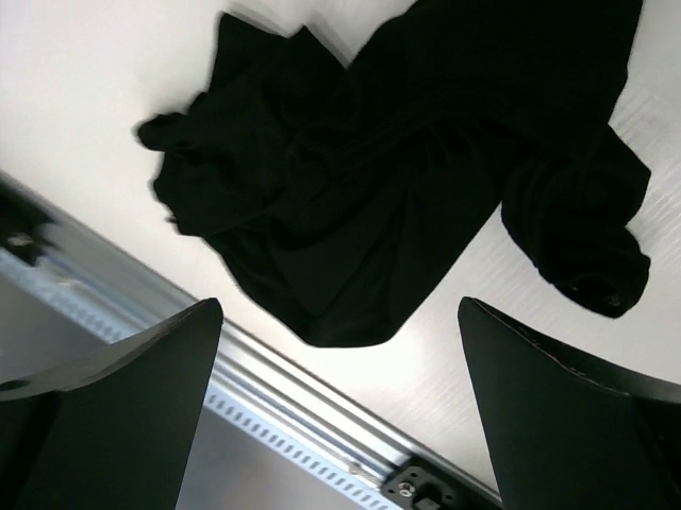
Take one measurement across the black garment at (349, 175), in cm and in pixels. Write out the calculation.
Actual span ≈ 31.3 cm
Edge pixels: (155, 191), (633, 154)
Span in the image = √((633 − 155)² + (191 − 154)²) = 479 px
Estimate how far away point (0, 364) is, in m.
0.544
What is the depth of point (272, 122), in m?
0.240
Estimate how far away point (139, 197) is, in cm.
34.2
